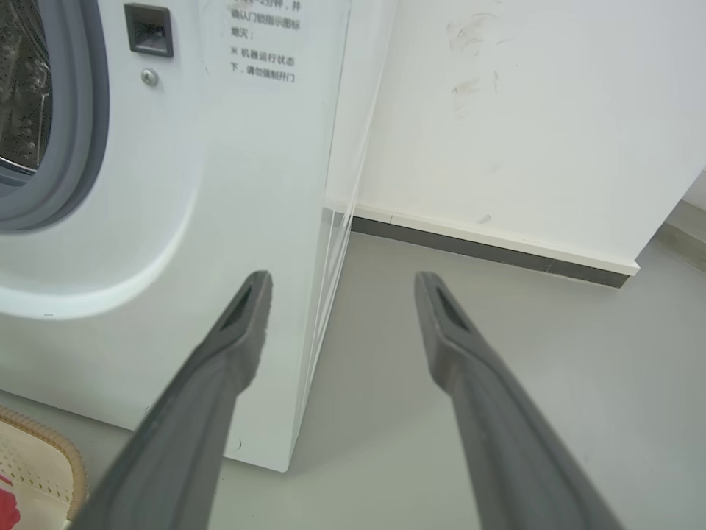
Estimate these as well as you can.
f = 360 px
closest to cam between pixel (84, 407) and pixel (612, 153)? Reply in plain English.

Of pixel (84, 407) and pixel (612, 153), the shallower in depth is pixel (84, 407).

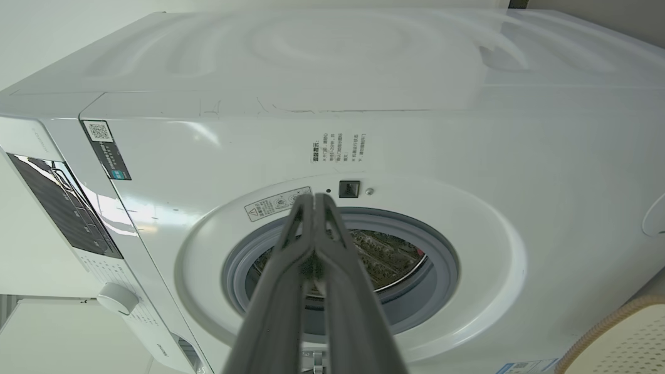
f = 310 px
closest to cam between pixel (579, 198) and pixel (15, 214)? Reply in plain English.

Of pixel (579, 198) and pixel (15, 214), the shallower in depth is pixel (579, 198).

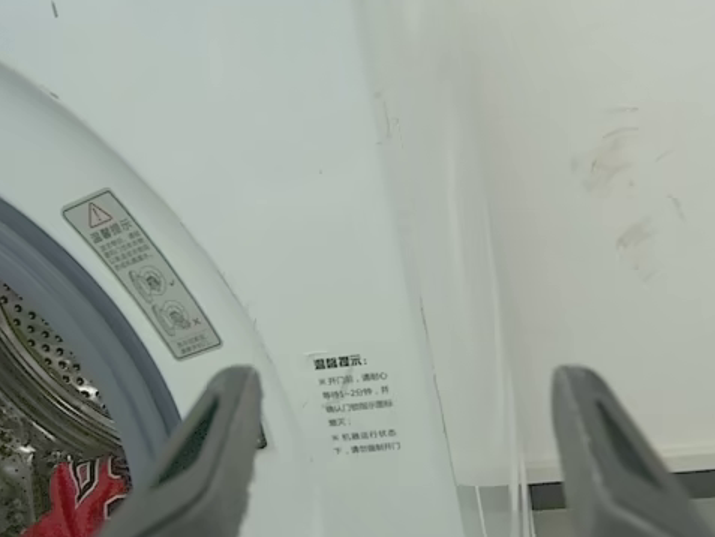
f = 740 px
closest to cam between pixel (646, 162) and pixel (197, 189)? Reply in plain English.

Of pixel (646, 162) and pixel (197, 189), the shallower in depth is pixel (197, 189).

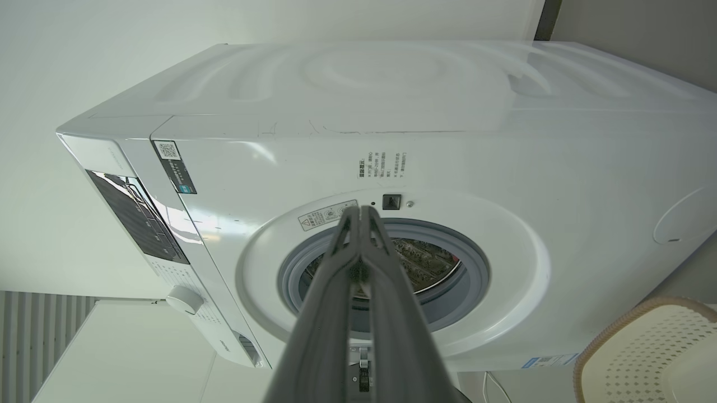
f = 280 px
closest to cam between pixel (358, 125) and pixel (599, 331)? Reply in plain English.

Of pixel (358, 125) and pixel (599, 331), the shallower in depth is pixel (358, 125).

